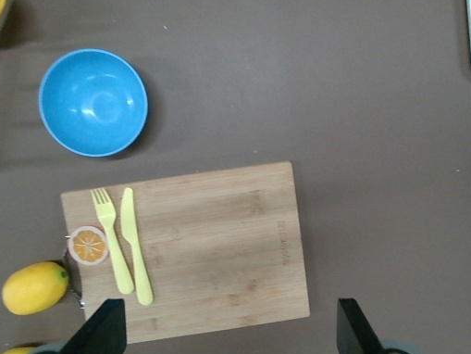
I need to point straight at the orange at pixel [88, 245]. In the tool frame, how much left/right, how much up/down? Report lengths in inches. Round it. left by 9 and down by 3
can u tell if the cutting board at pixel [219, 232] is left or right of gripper left
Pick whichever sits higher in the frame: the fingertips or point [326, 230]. point [326, 230]
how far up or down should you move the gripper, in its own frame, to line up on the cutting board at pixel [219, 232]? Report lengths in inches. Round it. down by 2
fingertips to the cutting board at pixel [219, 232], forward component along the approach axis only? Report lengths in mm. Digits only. 349
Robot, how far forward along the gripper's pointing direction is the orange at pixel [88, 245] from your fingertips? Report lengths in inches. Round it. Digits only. 13
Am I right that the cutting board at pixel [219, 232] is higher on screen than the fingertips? yes
